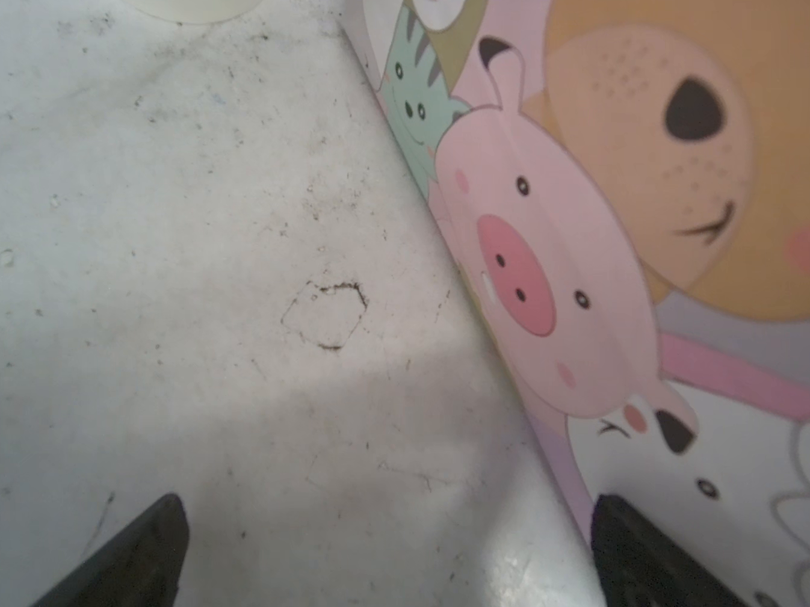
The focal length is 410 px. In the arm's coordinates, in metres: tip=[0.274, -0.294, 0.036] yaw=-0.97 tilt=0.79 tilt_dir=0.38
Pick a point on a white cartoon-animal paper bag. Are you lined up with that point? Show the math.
White cartoon-animal paper bag: pixel (688, 120)
Spot straight below the gripper: (376, 510)
Gap right in the image ≈ 0.023 m
Gap up in the image ≈ 0.053 m
Image right, in the arm's axes = (cos(yaw), sin(yaw)) = (cos(-0.97), sin(-0.97)) = (0.565, -0.825)
Image up, in the arm's axes = (-sin(yaw), cos(yaw)) = (0.825, 0.565)
Move = gap right × image right + gap up × image up = 0.023 × (0.565, -0.825) + 0.053 × (0.825, 0.565) = (0.057, 0.011) m
Goal = tip + move = (0.274, -0.294) + (0.057, 0.011) = (0.331, -0.283) m
Length of the move = √(0.057² + 0.011²) = 0.058 m
Lined up (within 0.02 m)? 0.058 ≥ 0.02, so no
